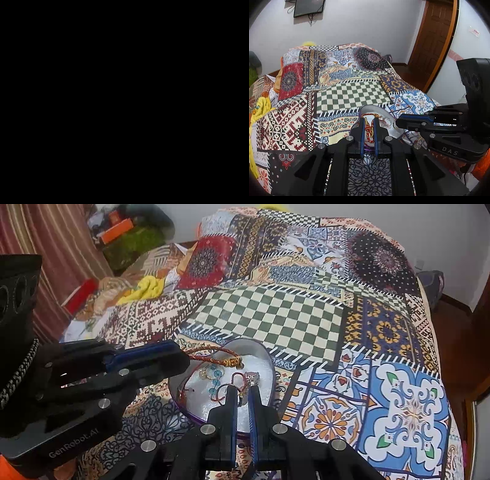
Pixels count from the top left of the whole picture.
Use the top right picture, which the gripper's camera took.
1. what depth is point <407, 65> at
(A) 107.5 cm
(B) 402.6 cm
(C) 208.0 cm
(C)
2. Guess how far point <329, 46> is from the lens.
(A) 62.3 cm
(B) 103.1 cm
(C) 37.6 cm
(A)
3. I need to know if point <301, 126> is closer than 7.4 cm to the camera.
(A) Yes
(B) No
(B)
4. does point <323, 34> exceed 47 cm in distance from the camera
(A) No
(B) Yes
(B)
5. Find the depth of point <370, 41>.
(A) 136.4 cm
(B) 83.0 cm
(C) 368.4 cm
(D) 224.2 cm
(A)
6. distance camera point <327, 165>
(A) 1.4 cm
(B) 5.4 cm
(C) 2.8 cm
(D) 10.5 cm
(B)
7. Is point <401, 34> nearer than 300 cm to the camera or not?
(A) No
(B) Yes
(B)
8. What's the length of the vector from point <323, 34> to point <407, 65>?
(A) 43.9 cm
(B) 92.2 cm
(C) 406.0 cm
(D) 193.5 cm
(D)
